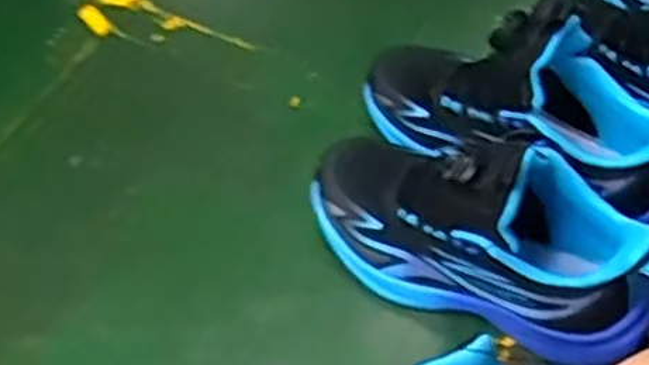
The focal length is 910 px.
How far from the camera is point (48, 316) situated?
619 millimetres

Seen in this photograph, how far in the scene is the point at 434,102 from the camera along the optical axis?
0.588m

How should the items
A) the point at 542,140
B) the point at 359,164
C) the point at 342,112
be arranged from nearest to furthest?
the point at 542,140, the point at 359,164, the point at 342,112

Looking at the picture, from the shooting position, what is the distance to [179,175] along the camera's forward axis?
0.666 m

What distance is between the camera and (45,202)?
0.676m

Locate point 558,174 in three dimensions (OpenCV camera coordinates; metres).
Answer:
(0.132, -0.005, 0.502)

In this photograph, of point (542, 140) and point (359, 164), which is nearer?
point (542, 140)

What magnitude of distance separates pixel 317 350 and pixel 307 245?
0.240ft

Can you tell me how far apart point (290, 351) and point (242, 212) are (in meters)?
0.110

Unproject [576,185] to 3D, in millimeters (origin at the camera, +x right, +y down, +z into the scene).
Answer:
(143, 1, 500)

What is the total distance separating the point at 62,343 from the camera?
607 millimetres

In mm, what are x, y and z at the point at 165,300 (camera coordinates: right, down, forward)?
(-101, 77, 612)

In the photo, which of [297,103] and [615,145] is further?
[297,103]

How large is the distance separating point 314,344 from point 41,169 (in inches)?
9.95

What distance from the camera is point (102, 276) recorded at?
0.631 metres

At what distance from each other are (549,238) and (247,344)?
202mm

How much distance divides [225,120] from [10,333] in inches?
7.91

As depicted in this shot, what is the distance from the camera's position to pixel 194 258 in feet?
2.054

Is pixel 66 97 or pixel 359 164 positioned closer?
pixel 359 164

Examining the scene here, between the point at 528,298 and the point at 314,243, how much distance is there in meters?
0.165

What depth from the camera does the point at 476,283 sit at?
1.700ft

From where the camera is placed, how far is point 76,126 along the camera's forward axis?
717mm

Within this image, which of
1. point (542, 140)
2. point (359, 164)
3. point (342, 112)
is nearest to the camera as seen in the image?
point (542, 140)
